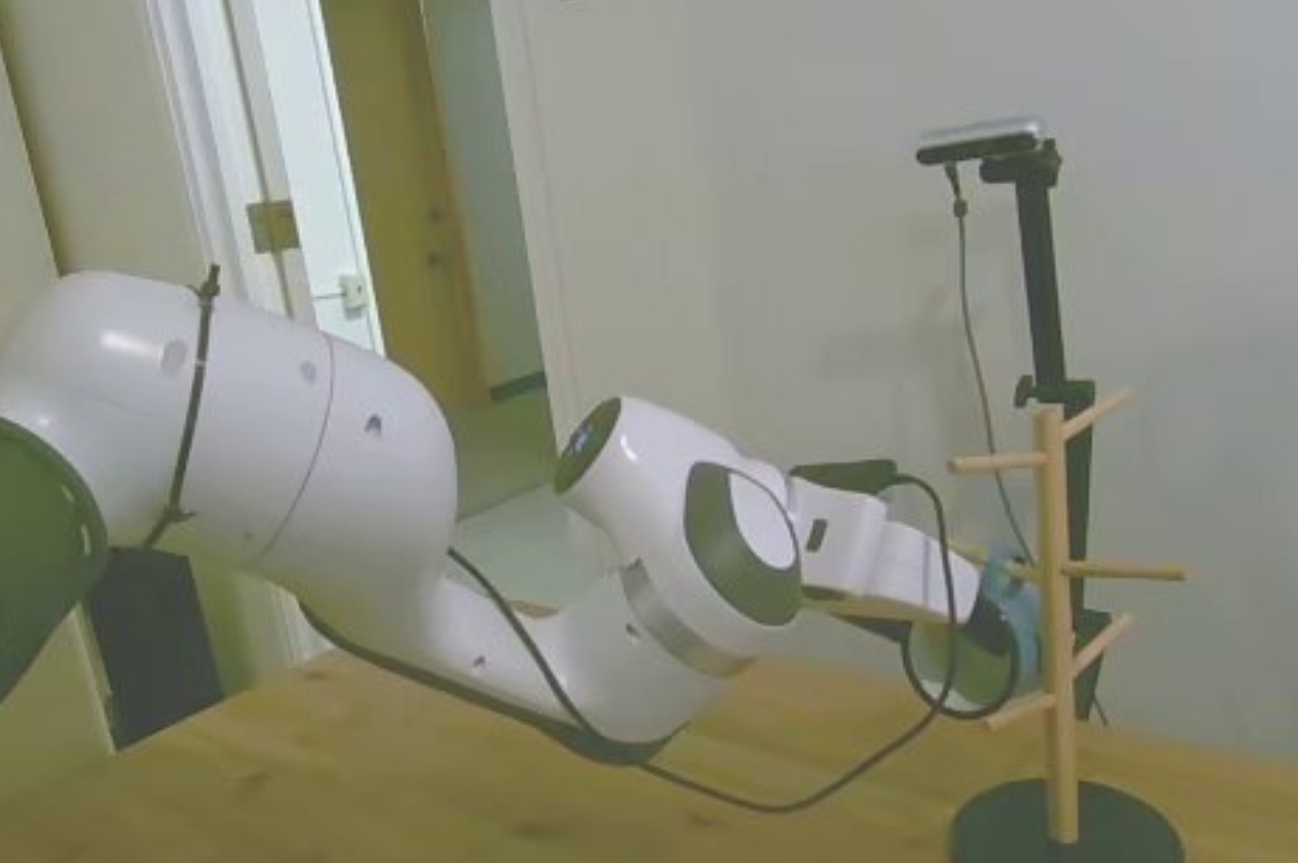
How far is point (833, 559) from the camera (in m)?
0.667
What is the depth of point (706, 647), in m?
0.604
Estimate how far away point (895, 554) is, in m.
0.671
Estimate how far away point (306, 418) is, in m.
0.497
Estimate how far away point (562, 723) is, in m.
0.692
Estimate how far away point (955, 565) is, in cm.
68.0
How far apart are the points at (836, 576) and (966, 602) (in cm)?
8.8
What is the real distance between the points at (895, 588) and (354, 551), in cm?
32.8
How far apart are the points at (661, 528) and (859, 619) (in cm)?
26.1
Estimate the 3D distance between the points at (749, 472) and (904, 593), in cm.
11.8
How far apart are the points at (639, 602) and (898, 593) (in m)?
0.168
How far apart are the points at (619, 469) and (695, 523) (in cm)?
5.3
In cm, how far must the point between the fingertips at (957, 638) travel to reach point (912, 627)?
4.1
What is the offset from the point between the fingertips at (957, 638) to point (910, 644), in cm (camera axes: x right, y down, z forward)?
-2.8, 0.9, 3.0
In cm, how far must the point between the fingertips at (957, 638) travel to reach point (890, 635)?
5.0
